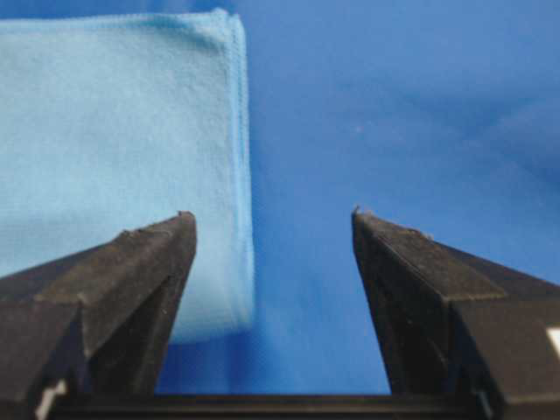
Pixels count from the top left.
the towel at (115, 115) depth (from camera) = 22.9 centimetres.
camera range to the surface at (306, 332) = 21.8 centimetres.
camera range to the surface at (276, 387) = 21.2 centimetres.
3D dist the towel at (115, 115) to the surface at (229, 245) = 7.2 centimetres.
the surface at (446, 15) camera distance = 26.1 centimetres.
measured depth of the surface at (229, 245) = 22.3 centimetres.
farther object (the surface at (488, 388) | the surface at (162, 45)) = The surface at (162, 45).
